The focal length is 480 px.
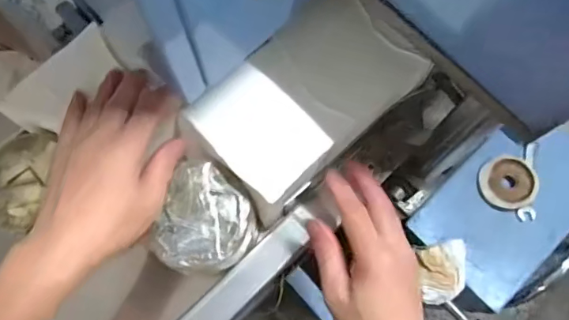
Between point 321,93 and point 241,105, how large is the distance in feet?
0.306

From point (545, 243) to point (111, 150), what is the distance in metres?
0.576

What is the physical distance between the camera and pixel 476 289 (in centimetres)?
63.9

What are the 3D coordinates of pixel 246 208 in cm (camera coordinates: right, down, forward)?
(-3.3, 4.2, 41.1)

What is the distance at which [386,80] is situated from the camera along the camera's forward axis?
475 mm

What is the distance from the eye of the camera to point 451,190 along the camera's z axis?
668 millimetres

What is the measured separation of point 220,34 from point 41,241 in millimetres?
183

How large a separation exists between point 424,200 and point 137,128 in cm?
41.9

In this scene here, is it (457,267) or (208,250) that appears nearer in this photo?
(208,250)

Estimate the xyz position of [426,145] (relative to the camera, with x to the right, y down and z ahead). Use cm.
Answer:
(15.2, -1.5, 51.1)

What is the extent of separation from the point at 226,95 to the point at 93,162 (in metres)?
0.133

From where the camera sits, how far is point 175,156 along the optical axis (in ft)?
1.293

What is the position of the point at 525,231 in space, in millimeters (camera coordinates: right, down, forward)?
(328, 98, 648)

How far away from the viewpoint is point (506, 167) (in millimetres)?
657

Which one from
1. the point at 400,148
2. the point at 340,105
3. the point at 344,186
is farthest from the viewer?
the point at 400,148

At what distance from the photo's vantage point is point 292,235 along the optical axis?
43.9 centimetres

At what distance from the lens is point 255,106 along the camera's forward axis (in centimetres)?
42.1

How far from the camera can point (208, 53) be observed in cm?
31.2

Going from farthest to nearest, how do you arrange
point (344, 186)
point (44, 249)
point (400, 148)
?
point (400, 148)
point (344, 186)
point (44, 249)

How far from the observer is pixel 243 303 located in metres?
0.434

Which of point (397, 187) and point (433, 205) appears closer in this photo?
point (397, 187)

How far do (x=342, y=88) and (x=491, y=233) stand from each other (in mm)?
337

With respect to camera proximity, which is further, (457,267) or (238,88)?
(457,267)
